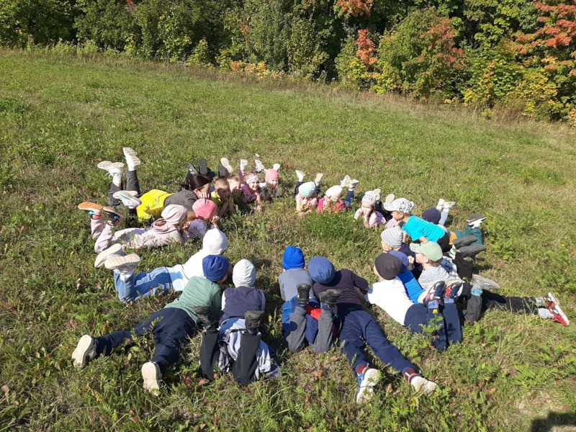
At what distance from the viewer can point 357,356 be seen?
3373 millimetres

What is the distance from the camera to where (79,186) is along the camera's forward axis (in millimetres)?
6012

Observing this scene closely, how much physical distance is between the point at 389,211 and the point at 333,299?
3038 millimetres

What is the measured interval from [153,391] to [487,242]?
18.8ft

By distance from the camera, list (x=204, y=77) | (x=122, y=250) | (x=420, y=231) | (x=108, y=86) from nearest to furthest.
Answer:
(x=122, y=250)
(x=420, y=231)
(x=108, y=86)
(x=204, y=77)

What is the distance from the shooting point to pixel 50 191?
5.64m

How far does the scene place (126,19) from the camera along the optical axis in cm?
2516

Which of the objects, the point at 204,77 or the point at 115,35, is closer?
the point at 204,77

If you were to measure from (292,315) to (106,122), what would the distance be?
8094 millimetres

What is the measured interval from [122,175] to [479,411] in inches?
234

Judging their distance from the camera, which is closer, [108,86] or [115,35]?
[108,86]

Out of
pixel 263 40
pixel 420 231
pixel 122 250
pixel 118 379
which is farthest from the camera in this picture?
pixel 263 40

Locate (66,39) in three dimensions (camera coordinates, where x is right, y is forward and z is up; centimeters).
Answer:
(-1679, 2681, 1340)

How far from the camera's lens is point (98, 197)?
19.1 ft

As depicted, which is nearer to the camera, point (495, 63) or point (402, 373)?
point (402, 373)

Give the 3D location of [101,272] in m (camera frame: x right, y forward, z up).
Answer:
(-2.19, 4.15, -0.66)

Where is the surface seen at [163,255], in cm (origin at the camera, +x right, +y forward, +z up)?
(-163, 464, -51)

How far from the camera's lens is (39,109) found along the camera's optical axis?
361 inches

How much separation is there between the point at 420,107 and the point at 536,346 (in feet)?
51.1

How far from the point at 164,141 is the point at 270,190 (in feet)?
11.4

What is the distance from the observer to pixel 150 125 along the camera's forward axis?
31.9 feet

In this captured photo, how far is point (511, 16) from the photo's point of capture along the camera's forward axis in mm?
23281

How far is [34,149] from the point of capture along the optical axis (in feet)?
22.2
